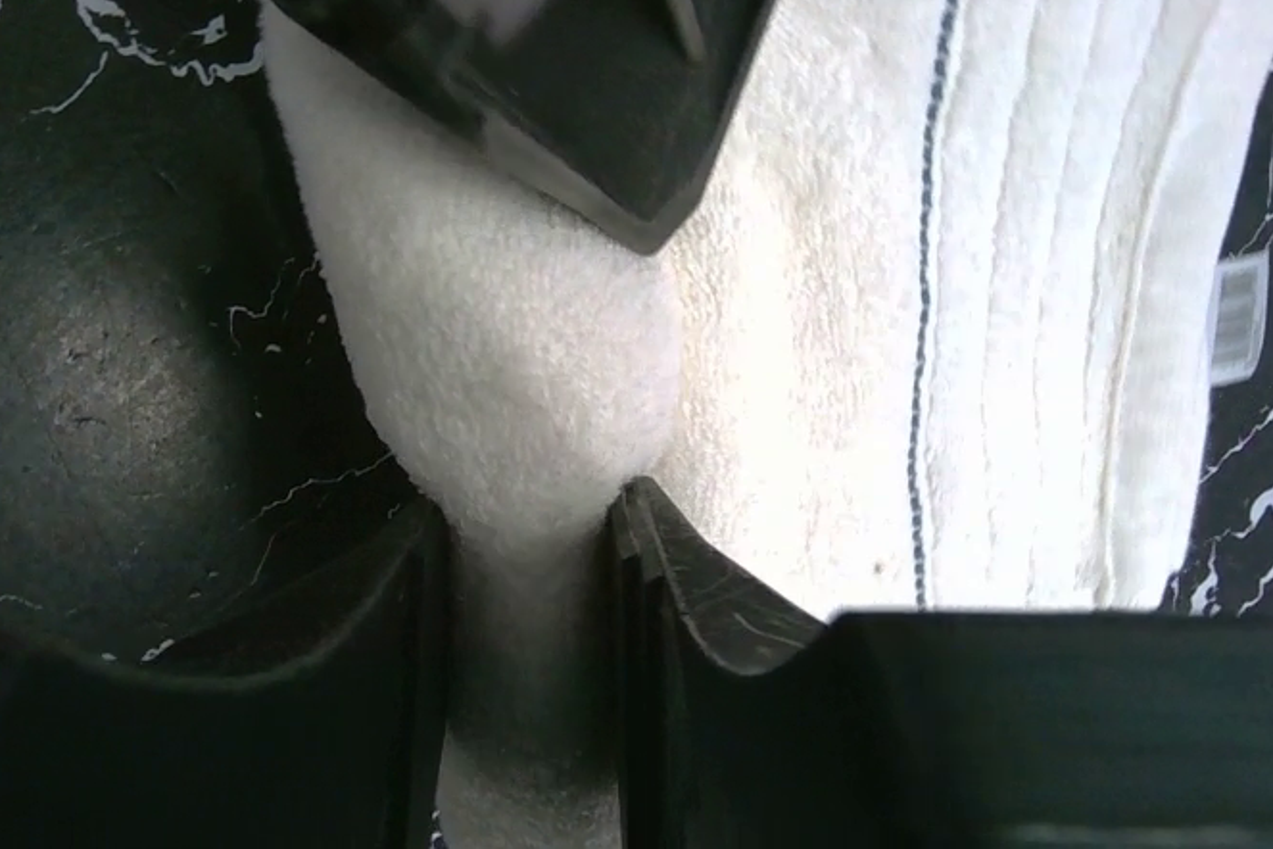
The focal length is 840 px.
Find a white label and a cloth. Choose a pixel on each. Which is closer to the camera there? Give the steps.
White label: at (1245, 271), depth ≈ 20.6 cm
Cloth: at (895, 363), depth ≈ 16.3 cm
Compare the depths: 16.3 < 20.6
Closer to the camera: cloth
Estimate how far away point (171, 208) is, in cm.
12.7
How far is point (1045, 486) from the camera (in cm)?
18.4
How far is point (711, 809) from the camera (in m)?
0.062
